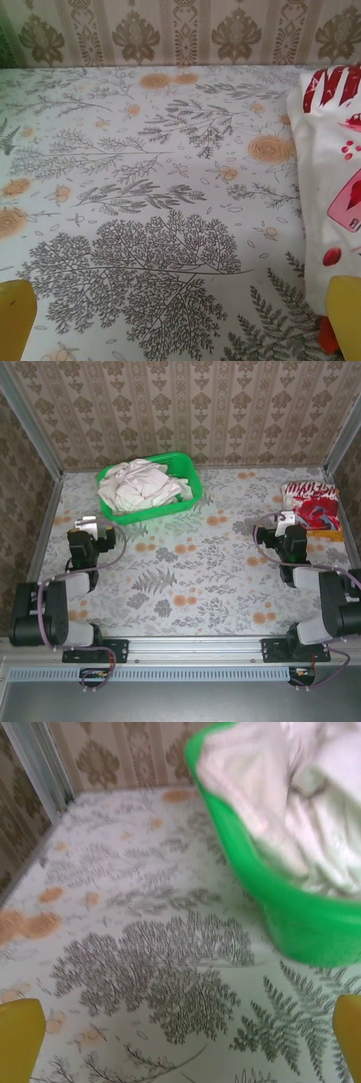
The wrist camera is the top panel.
Estimate the camera's range to the spot at pixel (219,166).
Answer: About 267mm.
Between the spot at pixel (150,304) and the patterned t-shirt near (356,173), how far is it?
Answer: About 152mm.
So how far is the spot at pixel (325,215) from the spot at pixel (245,158)?
Answer: About 111mm.
Can you tell how far the spot at pixel (238,338) is from the camera?
Answer: About 171mm.
Which one is more distant from the lens: the spot at pixel (89,100) or the patterned t-shirt near (356,173)?
Answer: The spot at pixel (89,100).
Say the depth of the spot at pixel (177,276).
Answer: About 198mm.
